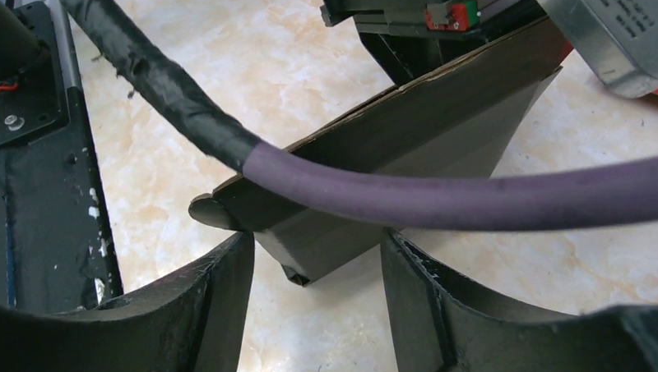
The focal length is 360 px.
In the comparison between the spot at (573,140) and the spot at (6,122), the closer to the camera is the spot at (573,140).
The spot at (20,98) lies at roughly thirty-one centimetres from the camera.
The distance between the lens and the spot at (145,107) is thirty centimetres.
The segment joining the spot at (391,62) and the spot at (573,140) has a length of fourteen centimetres.
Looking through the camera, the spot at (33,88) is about thirty-two centimetres away.
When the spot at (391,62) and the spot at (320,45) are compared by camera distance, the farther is the spot at (320,45).
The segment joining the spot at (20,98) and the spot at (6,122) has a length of three centimetres.
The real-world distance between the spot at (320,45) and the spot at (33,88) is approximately twenty-six centimetres.
